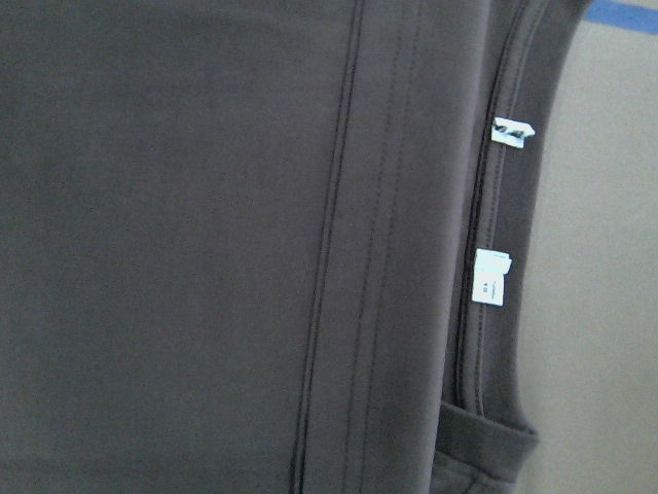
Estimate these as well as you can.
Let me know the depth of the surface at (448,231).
16.8cm

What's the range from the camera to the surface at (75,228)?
16.3cm

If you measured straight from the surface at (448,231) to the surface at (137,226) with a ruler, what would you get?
10.9cm

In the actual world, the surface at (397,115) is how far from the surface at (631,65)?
9.7cm

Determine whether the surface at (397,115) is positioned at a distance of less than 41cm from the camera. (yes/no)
Yes

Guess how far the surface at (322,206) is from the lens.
17.1cm

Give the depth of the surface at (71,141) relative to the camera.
16.5cm

